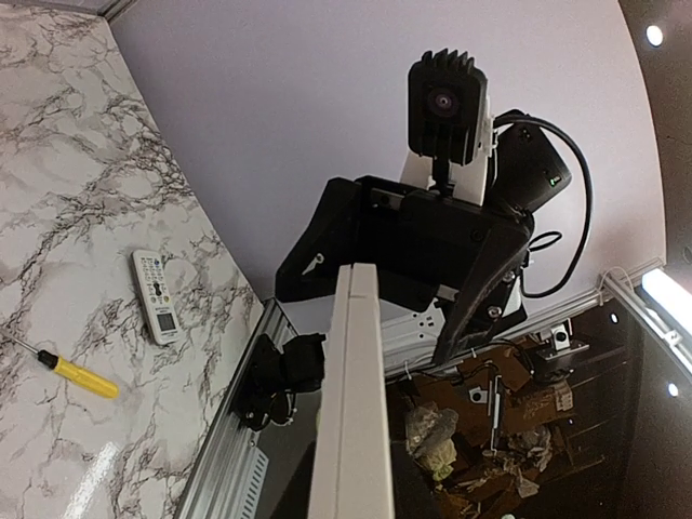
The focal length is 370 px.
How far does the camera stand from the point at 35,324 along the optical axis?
10.60 inches

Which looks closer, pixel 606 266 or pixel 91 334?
pixel 91 334

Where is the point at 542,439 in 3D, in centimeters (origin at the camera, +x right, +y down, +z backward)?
(171.4, 156.2, -276.1)

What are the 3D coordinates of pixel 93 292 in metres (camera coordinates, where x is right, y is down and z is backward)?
(-0.308, 0.030, -0.359)

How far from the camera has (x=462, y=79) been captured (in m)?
0.145

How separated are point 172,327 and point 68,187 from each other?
0.232 metres

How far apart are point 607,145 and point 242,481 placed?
2.926ft

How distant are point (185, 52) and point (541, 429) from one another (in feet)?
11.633

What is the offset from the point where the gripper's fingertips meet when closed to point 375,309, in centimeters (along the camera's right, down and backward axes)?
(0.6, -3.9, -2.7)

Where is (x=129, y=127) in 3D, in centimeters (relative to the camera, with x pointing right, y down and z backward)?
(-37.9, -23.7, -50.9)

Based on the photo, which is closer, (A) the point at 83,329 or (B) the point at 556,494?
(A) the point at 83,329

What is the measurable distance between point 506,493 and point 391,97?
371.4cm

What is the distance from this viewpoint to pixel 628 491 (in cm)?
314.3

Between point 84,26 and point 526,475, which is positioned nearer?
point 84,26

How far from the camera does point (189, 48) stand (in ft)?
1.843

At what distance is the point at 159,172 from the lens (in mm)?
560

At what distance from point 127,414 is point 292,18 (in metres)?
0.658

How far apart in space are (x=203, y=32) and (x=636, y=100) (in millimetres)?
869

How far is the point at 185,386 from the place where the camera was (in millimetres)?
448

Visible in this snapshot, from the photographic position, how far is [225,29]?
54.9cm

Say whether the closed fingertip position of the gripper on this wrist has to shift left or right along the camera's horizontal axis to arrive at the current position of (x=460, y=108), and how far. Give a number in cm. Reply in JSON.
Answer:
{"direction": "right", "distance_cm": 4.9}

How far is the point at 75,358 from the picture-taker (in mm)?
303

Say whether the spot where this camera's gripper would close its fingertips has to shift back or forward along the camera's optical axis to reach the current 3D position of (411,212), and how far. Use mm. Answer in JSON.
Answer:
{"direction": "forward", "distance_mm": 110}

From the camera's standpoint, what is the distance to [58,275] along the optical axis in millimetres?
317

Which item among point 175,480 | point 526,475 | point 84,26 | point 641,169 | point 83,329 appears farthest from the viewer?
point 526,475

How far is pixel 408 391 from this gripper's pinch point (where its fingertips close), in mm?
2340

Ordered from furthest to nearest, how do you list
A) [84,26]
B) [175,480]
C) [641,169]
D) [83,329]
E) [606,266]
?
[606,266] > [641,169] > [84,26] > [175,480] > [83,329]
